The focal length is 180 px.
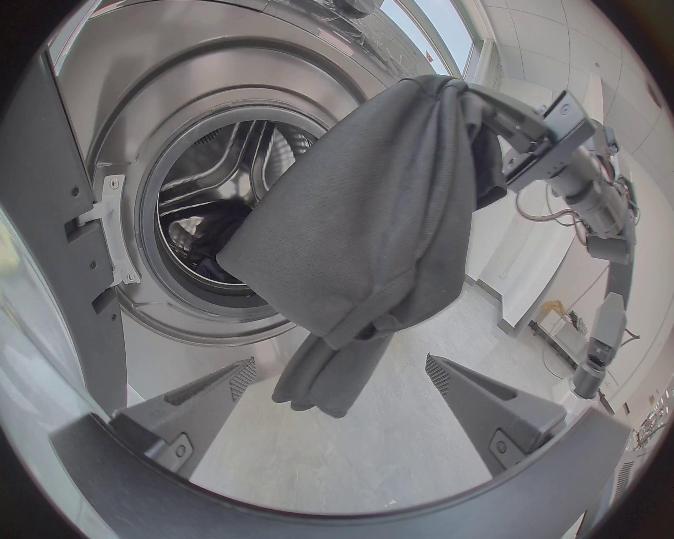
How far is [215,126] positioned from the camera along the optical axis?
0.128m

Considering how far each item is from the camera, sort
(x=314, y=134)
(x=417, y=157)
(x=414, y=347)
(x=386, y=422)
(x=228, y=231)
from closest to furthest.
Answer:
(x=417, y=157) < (x=314, y=134) < (x=228, y=231) < (x=386, y=422) < (x=414, y=347)

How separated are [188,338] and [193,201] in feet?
1.075

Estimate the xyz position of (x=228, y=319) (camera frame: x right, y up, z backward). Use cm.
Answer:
(-18.3, -8.7, -27.5)

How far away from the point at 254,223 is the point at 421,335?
1.011 m

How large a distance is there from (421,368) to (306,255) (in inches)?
32.54

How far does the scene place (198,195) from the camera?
362 millimetres

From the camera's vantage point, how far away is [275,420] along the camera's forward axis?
38.1 centimetres

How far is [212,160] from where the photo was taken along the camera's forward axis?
13.01 inches

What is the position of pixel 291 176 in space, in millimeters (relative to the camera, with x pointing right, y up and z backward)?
(-27, 56, -102)

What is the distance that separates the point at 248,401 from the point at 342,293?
51.1 cm

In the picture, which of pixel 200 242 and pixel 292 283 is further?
pixel 200 242

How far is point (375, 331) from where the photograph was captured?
0.426 ft

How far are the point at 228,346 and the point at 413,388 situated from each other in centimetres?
65.7

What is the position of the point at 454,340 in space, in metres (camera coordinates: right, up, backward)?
(0.708, -0.434, -0.933)

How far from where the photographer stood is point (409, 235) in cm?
10.3

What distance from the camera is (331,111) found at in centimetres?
18.6

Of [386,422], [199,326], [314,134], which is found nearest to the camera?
[314,134]

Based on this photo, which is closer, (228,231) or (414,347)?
(228,231)

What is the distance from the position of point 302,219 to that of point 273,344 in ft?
1.201

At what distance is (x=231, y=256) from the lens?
11.7cm

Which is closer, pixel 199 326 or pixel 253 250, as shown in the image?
pixel 253 250

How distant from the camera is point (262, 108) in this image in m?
0.141
